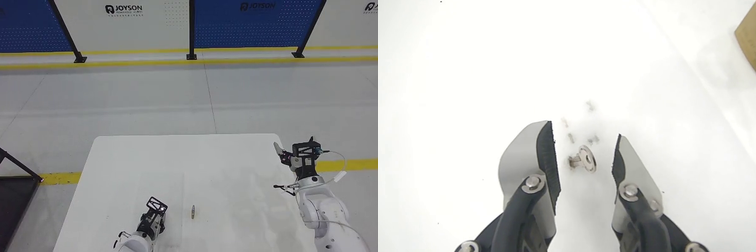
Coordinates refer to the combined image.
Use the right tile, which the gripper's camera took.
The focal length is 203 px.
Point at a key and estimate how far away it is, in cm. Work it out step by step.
Location: (584, 159)
Opposite edges: (581, 167), (585, 145)
Apparent size = sqrt((585 - 581)^2 + (167 - 145)^2) = 22 px
True size ≈ 1.7 cm
Depth = focal length * true size / apparent size = 203 * 1.7 / 22 = 15.7 cm
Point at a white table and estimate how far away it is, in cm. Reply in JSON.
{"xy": [457, 65], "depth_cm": 20.3}
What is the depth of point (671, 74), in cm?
15.3
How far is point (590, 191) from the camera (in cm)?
15.6
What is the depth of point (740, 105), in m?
0.14
